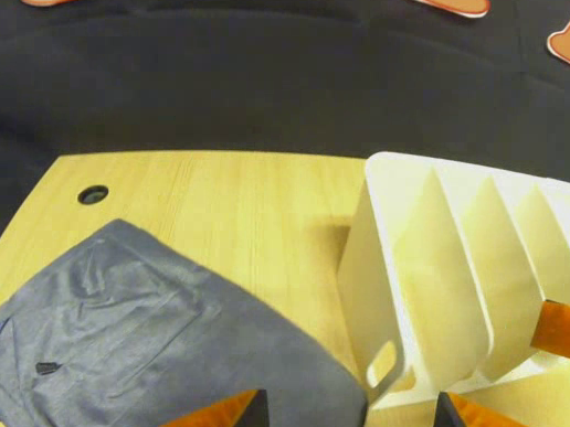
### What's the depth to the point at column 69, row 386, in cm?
26.1 cm

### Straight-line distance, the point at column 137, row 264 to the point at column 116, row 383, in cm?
16.3 cm

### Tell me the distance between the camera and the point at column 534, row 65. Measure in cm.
49.7 cm

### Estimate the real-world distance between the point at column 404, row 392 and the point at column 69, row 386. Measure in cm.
36.4 cm

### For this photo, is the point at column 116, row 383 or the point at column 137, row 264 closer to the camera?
the point at column 116, row 383

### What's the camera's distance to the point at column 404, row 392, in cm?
32.9 cm

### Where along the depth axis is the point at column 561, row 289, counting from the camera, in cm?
33.6 cm

